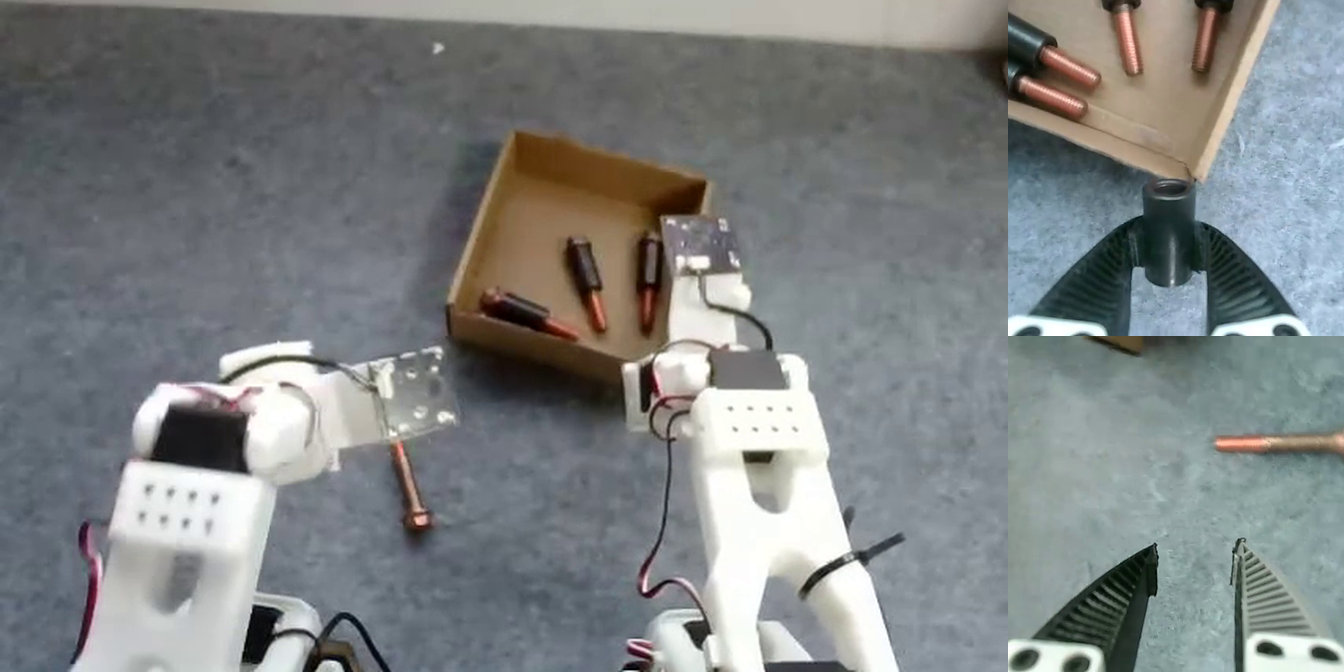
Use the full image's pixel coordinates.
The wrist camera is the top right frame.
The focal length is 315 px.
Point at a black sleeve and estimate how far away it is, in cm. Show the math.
Position in the image: (1167, 224)
Edges: (1169, 179), (1169, 286)
Apparent span = 286 - 179 = 107 px
Actual span ≈ 3.9 cm
Distance = focal length * actual span / apparent span = 315 * 3.9 / 107 = 11.5 cm
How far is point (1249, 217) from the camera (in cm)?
16.7
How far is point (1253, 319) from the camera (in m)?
0.078
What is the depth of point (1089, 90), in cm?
16.0
